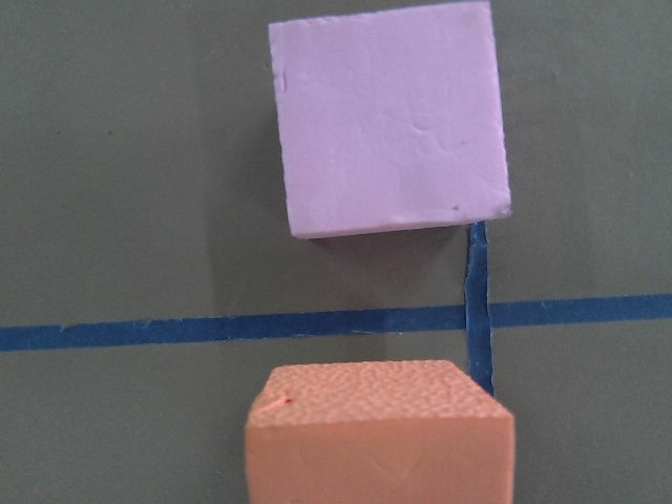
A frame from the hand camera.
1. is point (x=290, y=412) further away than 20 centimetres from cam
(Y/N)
N
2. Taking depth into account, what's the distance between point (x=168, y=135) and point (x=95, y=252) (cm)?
5.5 centimetres
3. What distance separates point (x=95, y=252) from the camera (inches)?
7.7 inches
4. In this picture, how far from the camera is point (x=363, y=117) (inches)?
5.3 inches
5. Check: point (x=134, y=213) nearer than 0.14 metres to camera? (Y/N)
N
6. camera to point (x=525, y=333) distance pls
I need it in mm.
194 millimetres
